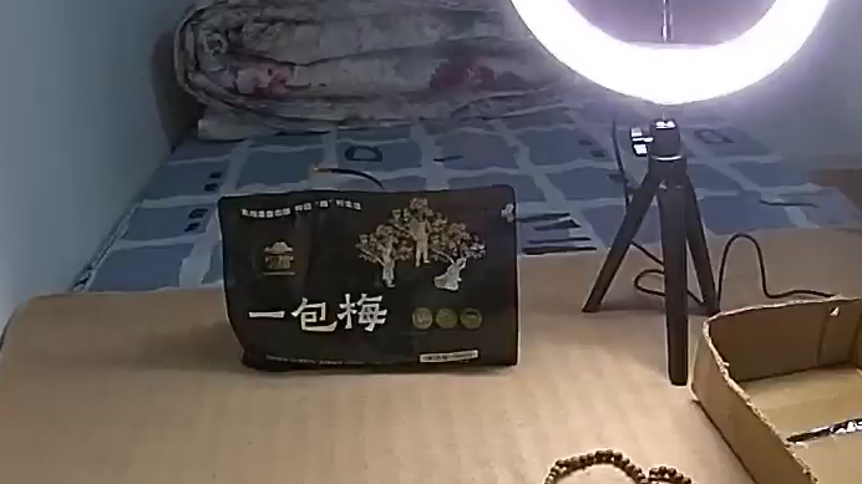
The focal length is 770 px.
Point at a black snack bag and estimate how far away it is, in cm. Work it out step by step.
Position in the image: (334, 278)
Opposite edges: (225, 281), (516, 275)
Size in pixels = √((516 − 225)² + (281 − 275)²) = 291 px
Actual size ≈ 23.2 cm
Distance = focal length × actual size ÷ size in pixels = 770 × 23.2 ÷ 291 = 61.4 cm
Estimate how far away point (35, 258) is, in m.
0.764
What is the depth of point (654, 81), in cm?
53.8
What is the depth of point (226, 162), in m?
1.204
